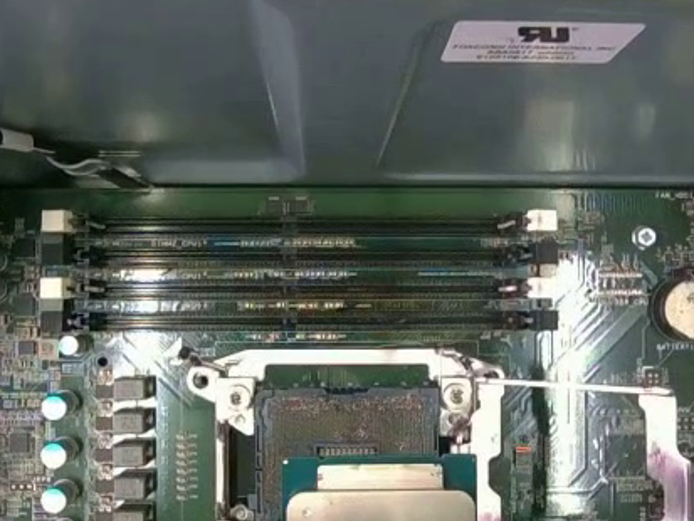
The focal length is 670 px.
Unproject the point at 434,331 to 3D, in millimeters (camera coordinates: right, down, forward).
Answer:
(29, 24, 218)

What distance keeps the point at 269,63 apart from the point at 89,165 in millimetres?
100

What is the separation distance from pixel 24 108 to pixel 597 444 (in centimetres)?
19.5

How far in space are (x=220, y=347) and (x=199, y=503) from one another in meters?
0.051

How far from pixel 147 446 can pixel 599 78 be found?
16.8 cm

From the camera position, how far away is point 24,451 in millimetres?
210

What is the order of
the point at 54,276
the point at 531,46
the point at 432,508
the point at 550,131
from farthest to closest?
the point at 54,276 > the point at 550,131 > the point at 432,508 > the point at 531,46

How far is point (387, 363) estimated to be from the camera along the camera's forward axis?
21.6cm

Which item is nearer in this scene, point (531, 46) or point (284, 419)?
point (531, 46)

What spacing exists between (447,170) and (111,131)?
0.326 feet

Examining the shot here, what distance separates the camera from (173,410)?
214 millimetres

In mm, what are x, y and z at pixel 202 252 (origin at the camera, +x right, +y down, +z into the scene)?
(-47, -2, 217)

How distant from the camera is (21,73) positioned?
0.422ft

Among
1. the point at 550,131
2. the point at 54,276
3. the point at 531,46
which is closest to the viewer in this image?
the point at 531,46

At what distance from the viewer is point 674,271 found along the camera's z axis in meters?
0.223

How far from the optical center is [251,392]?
0.694 ft

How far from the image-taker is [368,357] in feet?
0.707

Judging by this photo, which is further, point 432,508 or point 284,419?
point 284,419

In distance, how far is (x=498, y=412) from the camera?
0.215 m

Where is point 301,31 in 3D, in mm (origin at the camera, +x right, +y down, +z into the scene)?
(-7, -36, 107)

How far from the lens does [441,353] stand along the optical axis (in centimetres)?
21.6

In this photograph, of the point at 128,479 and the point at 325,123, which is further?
the point at 128,479

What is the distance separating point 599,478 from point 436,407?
61 millimetres
